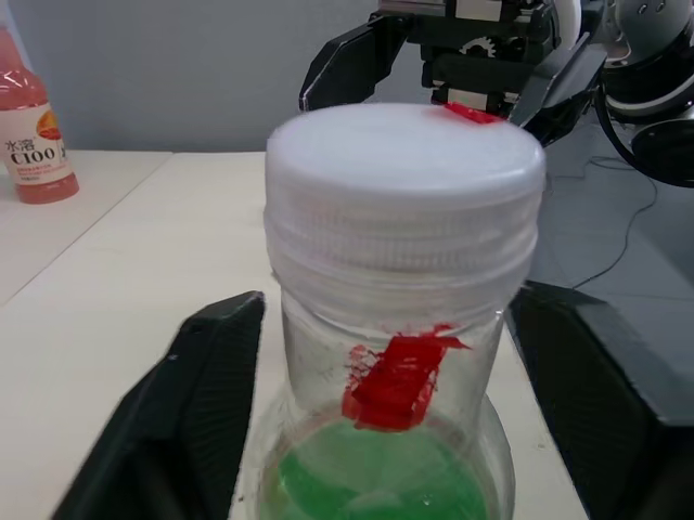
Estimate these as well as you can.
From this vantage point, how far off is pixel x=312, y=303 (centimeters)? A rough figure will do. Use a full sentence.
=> The z-distance from the camera to pixel x=312, y=303 is 7 cm.
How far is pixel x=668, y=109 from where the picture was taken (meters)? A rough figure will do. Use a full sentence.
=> In this image, the depth of pixel x=668, y=109 is roughly 0.28 m.
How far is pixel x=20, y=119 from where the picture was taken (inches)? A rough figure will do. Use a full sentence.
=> In this image, the depth of pixel x=20, y=119 is roughly 18 in.
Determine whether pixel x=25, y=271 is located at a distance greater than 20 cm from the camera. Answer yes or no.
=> yes
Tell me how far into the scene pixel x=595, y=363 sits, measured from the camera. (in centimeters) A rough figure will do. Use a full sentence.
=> Along the camera's viewing axis, pixel x=595, y=363 is 6 cm out.
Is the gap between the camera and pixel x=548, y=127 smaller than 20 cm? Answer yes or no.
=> yes
